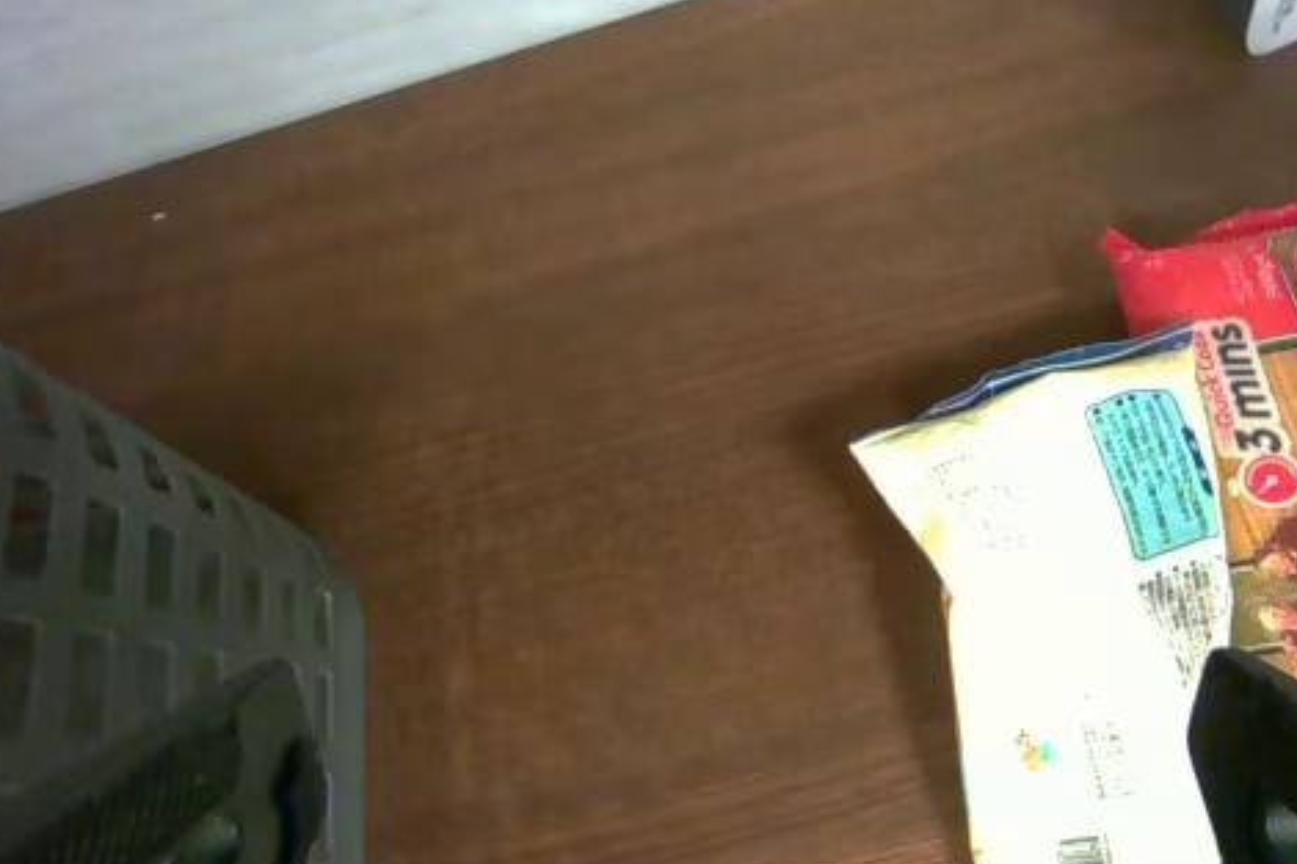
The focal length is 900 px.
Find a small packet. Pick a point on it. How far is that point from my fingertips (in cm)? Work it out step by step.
Where the fingertips would meet: at (747, 706), depth ≈ 9.5 cm
Small packet: at (1044, 481), depth ≈ 32.6 cm
Forward = object depth - fingertip depth = 32.6 - 9.5 = 23.1 cm
Right of the fingertips ≈ 10.6 cm
Down from the fingertips ≈ 0.0 cm
Straight-line distance = sqrt(forward^2 + right^2 + down^2) = sqrt(23.1^2 + 10.6^2 + 0.0^2) = 25.4 cm
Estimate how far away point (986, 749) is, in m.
0.32
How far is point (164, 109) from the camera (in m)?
0.50
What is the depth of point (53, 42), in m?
0.45
